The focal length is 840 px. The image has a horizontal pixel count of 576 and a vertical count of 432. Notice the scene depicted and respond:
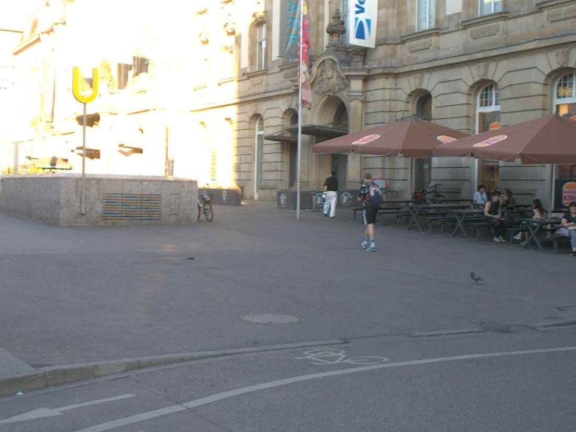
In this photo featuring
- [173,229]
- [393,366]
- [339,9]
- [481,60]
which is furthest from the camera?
[339,9]

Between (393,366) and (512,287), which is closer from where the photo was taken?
(393,366)

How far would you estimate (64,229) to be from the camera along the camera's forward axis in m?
22.9

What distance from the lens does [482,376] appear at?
730cm

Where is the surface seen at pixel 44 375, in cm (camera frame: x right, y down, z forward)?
(-186, 116, 644)

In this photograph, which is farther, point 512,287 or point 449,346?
point 512,287

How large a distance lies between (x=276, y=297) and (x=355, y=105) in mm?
25644

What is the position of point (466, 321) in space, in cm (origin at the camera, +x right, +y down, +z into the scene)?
(214, 121, 1022)

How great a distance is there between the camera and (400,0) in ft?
117

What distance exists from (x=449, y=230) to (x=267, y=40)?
924 inches

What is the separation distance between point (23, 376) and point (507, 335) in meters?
5.38

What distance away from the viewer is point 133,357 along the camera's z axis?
24.1 feet

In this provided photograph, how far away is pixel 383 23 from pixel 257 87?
41.0 ft

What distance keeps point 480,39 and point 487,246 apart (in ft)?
41.6

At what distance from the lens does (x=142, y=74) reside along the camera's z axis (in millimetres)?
57219

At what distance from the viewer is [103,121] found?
57731 mm

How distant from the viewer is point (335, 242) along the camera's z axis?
825 inches

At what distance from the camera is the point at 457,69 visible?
32452mm

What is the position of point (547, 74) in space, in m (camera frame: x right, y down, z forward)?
(8.82, -4.60, 28.65)

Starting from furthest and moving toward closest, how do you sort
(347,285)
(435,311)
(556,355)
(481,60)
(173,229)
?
(481,60) → (173,229) → (347,285) → (435,311) → (556,355)

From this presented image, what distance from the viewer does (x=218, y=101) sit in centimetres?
5105

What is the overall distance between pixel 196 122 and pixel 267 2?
10981mm

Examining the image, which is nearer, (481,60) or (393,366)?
(393,366)
